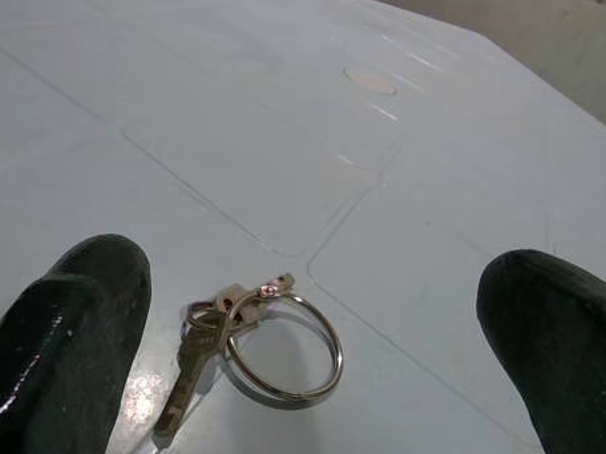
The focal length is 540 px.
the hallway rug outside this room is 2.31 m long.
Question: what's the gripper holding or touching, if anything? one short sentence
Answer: it isn't holding anything.

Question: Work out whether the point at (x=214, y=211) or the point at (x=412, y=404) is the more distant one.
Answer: From the camera's viewpoint, the farther of the point at (x=214, y=211) and the point at (x=412, y=404) is the point at (x=214, y=211).

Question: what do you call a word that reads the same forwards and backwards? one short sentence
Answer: it's called a palindrome.

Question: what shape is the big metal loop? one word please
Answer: round

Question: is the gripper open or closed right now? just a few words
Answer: it's open

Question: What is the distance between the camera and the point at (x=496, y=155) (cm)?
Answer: From the viewpoint of this photo, the point at (x=496, y=155) is 40.8 centimetres away.

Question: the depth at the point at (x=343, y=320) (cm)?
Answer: The point at (x=343, y=320) has a depth from the camera of 19.3 centimetres.

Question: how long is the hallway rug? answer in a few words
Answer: 2.31 m

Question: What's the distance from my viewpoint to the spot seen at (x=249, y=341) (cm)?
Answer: The depth of the spot seen at (x=249, y=341) is 16.8 centimetres.

